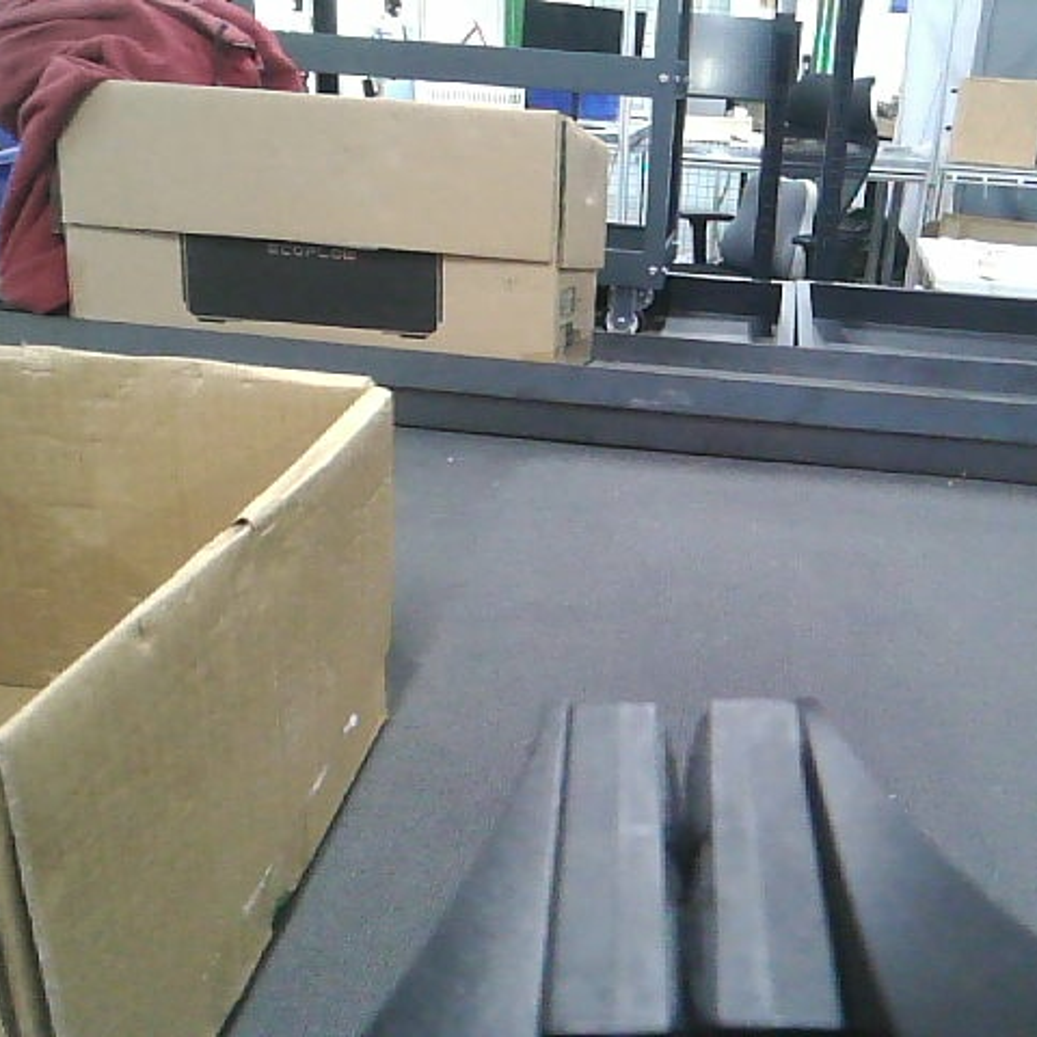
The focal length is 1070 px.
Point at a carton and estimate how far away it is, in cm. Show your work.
Position in the image: (400, 225)
Opposite edges: (62, 196), (603, 241)
Span in pixels = √((603 − 62)² + (241 − 196)²) = 543 px
Actual span ≈ 49.9 cm
Distance = focal length × actual span / span in pixels = 1070 × 49.9 / 543 = 98.3 cm
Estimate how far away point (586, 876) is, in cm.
8.3
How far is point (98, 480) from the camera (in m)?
0.556
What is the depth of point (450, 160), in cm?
95.3
